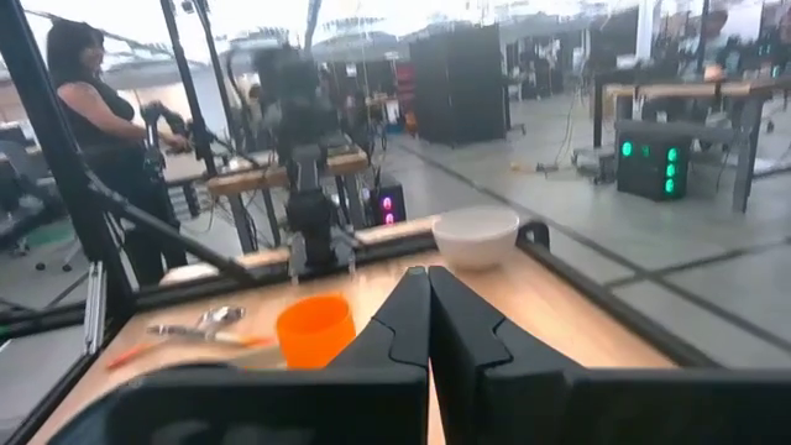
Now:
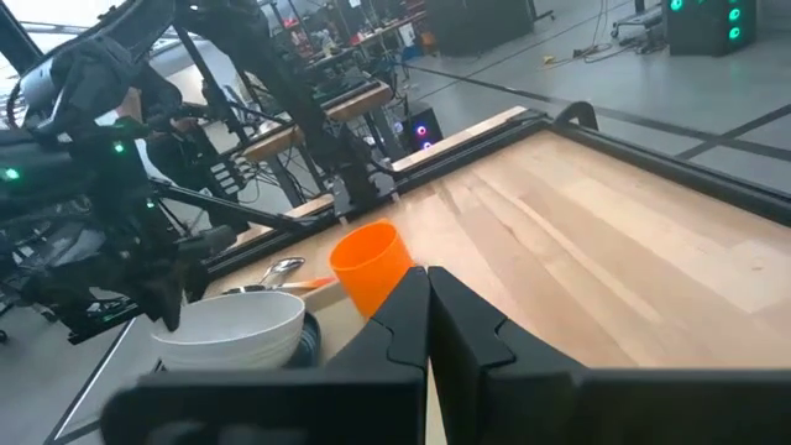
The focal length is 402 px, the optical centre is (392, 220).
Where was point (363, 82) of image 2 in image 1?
[343, 144]
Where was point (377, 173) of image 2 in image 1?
[339, 240]
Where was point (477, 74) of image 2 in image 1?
[449, 164]
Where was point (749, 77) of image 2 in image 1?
[677, 226]
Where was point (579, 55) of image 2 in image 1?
[541, 169]
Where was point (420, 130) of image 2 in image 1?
[386, 203]
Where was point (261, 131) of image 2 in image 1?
[230, 166]
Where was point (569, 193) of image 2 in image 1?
[515, 303]
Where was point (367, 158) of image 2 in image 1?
[334, 222]
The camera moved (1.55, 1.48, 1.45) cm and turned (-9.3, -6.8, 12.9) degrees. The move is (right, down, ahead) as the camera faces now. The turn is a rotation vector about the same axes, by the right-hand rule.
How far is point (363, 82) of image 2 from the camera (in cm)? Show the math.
Same point in image 1: (343, 144)
Lens distortion: small
Corrected for the turn = (343, 144) rotated by (9.3, 6.8, -12.9) degrees = (366, 83)
Shift in x = 366 − 363 = 3 px, too small to triangulate
Depth by eye ≈ 220.5 cm
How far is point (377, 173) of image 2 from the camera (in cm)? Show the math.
Same point in image 1: (339, 240)
Lens distortion: small
Corrected for the turn = (339, 240) rotated by (9.3, 6.8, -12.9) degrees = (385, 181)
Shift in x = 385 − 377 = 8 px, too small to triangulate
Depth by eye ≈ 78.4 cm
